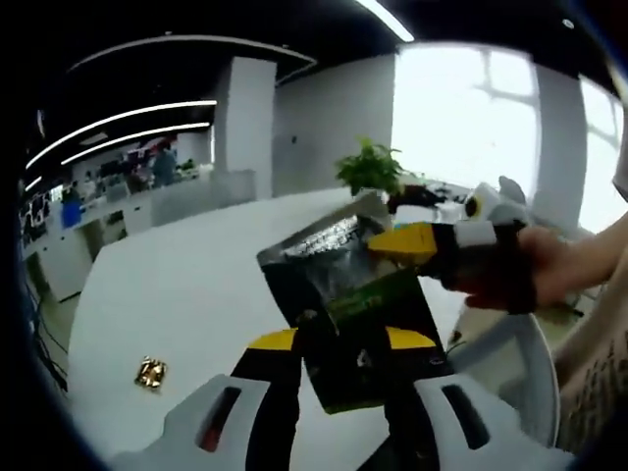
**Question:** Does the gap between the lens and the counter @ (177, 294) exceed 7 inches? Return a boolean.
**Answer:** true

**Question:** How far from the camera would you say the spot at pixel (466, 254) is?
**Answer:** 5.1 inches

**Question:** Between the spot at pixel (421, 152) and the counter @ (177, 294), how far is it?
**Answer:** 93.2 inches

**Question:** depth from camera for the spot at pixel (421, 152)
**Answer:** 78.6 inches

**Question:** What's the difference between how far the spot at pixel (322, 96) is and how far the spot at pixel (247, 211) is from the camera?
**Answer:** 60.1 inches

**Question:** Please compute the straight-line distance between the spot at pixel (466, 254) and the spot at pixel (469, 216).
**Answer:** 4.0 inches

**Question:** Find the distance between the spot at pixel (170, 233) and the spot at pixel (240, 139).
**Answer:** 80.7 inches

